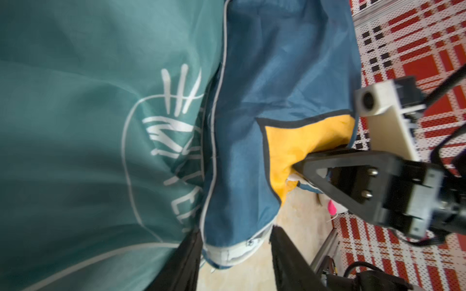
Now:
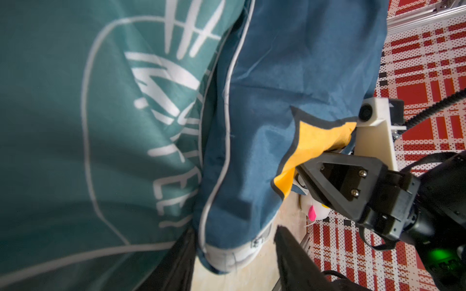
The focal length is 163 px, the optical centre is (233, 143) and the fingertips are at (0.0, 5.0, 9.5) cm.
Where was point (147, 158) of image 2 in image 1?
[164, 187]
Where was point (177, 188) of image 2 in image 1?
[188, 204]
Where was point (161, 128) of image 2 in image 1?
[169, 163]
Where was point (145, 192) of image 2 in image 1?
[168, 210]
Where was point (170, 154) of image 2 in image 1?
[176, 182]
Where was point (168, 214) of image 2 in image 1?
[186, 224]
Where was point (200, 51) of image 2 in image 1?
[189, 108]
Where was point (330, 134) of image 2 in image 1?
[304, 132]
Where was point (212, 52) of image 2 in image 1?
[198, 106]
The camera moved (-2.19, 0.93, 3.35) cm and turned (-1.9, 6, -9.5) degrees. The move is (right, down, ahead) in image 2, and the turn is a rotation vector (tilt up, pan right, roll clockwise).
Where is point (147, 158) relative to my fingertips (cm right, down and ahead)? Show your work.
In image 1: (164, 187)
Lens distortion: small, but non-square pixels can throw off triangulation
Depth ≈ 7.8 cm
Right of the camera = (x - centre x) × depth / focal length = (147 - 233) × 7.8 / 163 = -4.1 cm
Down from the camera = (y - centre y) × depth / focal length = (158 - 143) × 7.8 / 163 = 0.7 cm
From the fingertips = (right, down, depth) - fingertips = (-4.1, 0.7, 7.8) - (0.0, 5.0, 9.5) = (-4.1, -4.3, -1.7) cm
If I closed now, would that point be between the fingertips? no
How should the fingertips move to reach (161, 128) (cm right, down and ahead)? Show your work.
In image 1: (169, 163)
Lens distortion: small, but non-square pixels can throw off triangulation
Depth ≈ 8.1 cm
Right of the camera = (x - centre x) × depth / focal length = (161 - 233) × 8.1 / 163 = -3.6 cm
Down from the camera = (y - centre y) × depth / focal length = (128 - 143) × 8.1 / 163 = -0.7 cm
From the fingertips = (right, down, depth) - fingertips = (-3.6, -0.7, 8.1) - (0.0, 5.0, 9.5) = (-3.6, -5.7, -1.4) cm
If I closed now, would that point be between the fingertips? no
